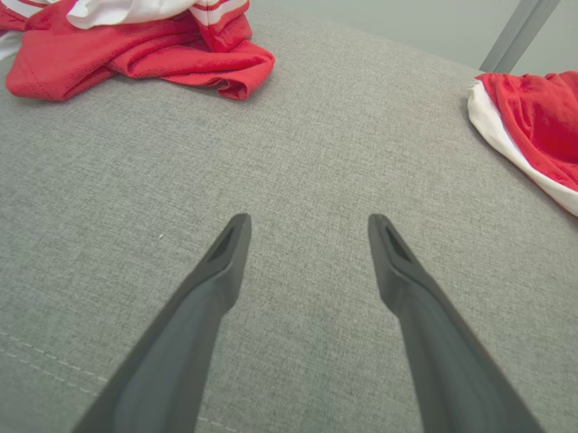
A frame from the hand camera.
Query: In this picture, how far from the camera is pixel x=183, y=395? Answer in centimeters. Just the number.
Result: 6.4
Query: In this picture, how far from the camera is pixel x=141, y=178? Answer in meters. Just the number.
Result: 0.170
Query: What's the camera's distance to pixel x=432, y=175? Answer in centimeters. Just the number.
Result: 20.0
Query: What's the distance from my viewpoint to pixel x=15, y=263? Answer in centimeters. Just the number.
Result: 14.0
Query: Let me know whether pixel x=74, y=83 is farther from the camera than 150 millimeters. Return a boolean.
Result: true
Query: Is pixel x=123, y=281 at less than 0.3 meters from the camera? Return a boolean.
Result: true
